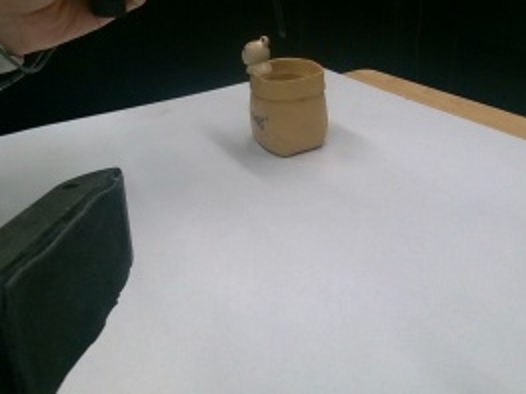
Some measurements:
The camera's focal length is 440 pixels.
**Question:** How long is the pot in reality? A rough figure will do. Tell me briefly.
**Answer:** Looks like 10 centimeters.

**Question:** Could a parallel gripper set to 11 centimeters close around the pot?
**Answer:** yes

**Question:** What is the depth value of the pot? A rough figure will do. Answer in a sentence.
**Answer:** I'd say 40 centimeters.

